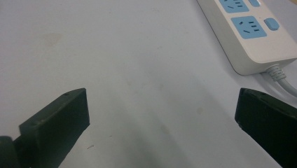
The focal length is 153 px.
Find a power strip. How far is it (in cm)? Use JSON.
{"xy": [244, 31], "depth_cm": 17.8}
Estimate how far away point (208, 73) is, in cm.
18.3
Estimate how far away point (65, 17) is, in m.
0.202
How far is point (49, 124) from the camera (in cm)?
6.1
